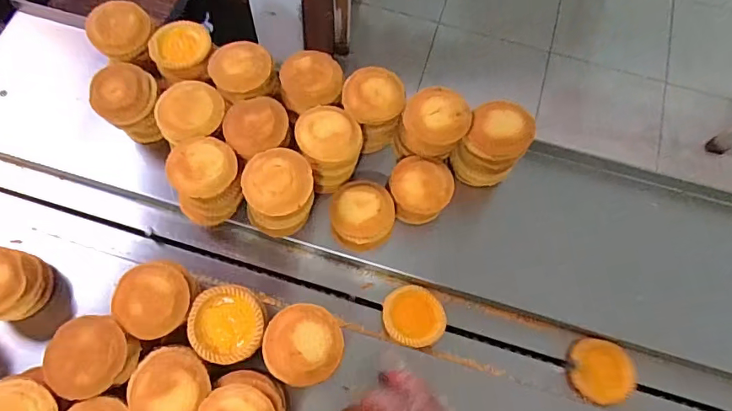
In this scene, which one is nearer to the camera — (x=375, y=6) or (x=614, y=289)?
(x=614, y=289)

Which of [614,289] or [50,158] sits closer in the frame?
[50,158]

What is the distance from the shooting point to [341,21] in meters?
1.46

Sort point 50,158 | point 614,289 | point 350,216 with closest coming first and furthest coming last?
point 350,216, point 50,158, point 614,289

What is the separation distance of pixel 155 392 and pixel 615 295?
2.173ft

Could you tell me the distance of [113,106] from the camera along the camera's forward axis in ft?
1.71

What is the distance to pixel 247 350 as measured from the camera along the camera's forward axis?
0.43 metres

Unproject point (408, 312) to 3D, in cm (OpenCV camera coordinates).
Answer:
(4.7, 12.3, 54.4)

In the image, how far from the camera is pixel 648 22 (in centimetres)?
168.4

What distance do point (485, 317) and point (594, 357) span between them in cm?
12.0

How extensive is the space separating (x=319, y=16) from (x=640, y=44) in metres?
1.14

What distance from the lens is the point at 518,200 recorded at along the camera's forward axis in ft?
2.57

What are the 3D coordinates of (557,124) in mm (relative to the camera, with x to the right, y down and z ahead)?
(620, -264, 1614)

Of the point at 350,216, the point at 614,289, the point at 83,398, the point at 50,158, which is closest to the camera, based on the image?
the point at 83,398

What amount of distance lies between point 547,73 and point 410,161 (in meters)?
1.27

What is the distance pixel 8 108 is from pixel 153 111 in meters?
0.26

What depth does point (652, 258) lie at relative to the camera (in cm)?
70.0

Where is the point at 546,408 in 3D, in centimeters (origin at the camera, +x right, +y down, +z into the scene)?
(19.6, 22.4, 53.0)

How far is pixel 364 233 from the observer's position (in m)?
0.52

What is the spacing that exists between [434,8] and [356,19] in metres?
0.29

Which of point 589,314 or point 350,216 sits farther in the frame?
point 589,314

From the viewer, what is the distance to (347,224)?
1.692 feet

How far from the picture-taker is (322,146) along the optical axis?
1.663 feet
